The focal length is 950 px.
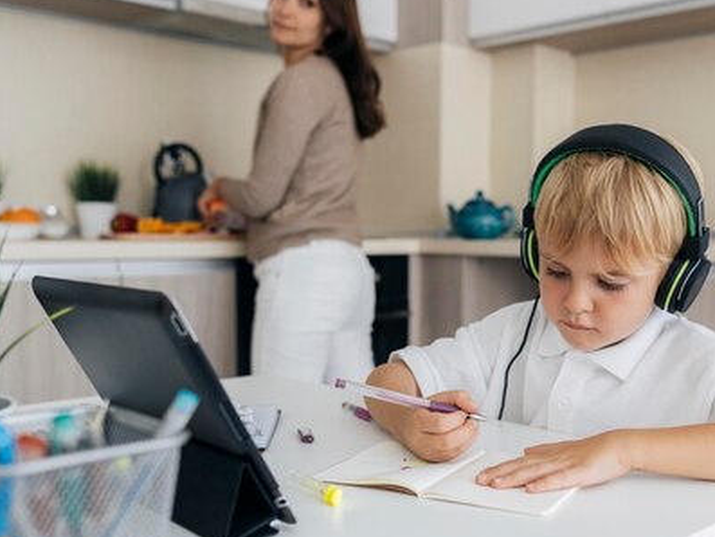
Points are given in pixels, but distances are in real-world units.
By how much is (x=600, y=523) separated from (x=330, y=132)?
192 centimetres

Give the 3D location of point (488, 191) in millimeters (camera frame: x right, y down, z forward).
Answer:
(483, -280, 3457)

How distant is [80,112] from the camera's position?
3.03 meters

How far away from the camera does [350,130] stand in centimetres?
256

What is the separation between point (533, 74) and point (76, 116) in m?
1.50

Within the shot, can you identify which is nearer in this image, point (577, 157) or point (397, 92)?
point (577, 157)

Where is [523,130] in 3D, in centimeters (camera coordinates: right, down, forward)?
(58, -48, 331)

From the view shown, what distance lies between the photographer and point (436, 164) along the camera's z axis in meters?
3.30

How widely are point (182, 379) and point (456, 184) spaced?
2816 millimetres

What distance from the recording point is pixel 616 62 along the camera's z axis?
3227 millimetres

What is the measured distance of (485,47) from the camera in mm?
3318

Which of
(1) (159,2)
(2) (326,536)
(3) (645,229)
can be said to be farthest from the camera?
(1) (159,2)

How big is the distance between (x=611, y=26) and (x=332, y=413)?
2.18 metres

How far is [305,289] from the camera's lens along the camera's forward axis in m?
2.49

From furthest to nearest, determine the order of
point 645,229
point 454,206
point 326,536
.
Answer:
point 454,206, point 645,229, point 326,536

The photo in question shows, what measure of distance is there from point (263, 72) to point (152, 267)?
1.17 meters

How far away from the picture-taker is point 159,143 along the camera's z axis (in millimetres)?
3192

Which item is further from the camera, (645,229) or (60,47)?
(60,47)

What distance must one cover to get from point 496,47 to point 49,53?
1472mm

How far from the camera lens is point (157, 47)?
319 centimetres

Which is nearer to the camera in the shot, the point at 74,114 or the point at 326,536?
the point at 326,536

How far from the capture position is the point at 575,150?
105 centimetres

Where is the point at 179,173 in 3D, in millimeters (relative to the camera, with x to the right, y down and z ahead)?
(-567, -301, 3077)
